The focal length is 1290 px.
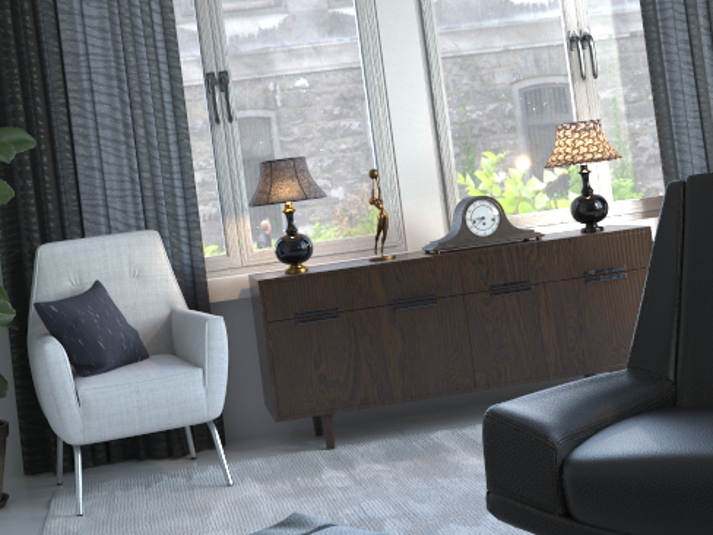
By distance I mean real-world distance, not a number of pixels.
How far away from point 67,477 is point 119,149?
1.16m

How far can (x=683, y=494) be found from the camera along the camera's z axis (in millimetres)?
2265

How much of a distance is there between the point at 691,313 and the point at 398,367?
5.81ft

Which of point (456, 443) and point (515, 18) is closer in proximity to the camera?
point (456, 443)

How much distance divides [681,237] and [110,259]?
225 cm

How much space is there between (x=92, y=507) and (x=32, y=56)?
1612 millimetres

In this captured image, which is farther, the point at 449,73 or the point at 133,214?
the point at 449,73

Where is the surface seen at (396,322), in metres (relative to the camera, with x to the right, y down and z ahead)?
(0.14, 0.18, 4.46)

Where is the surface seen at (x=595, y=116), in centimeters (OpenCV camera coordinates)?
(93, -59, 505)

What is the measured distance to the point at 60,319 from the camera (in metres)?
4.12

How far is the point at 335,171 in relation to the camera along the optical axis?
492cm

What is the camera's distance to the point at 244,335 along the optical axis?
4863mm

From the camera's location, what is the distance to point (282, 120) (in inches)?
192

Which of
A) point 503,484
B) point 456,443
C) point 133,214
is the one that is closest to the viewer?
point 503,484

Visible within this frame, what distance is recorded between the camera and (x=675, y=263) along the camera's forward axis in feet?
9.37

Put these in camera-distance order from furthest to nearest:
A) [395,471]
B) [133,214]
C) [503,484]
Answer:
[133,214], [395,471], [503,484]

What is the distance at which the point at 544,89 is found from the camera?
5.04m

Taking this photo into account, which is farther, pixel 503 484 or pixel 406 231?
pixel 406 231

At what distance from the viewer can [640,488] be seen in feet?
7.54

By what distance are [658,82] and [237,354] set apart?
190cm

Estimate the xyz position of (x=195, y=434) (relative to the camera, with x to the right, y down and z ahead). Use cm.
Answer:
(-58, 60, 470)

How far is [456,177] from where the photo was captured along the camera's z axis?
4.97 m

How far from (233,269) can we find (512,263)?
106 centimetres
